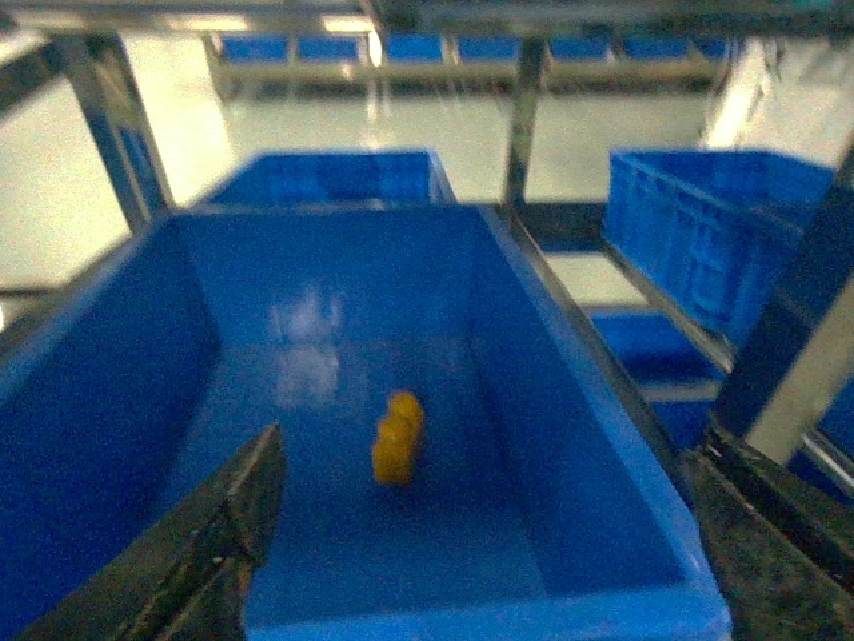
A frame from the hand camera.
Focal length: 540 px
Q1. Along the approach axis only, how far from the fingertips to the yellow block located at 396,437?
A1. 26.2 cm.

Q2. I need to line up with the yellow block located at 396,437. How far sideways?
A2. 3.8 cm left.

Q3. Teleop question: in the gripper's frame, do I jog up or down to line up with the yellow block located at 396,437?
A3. Down.

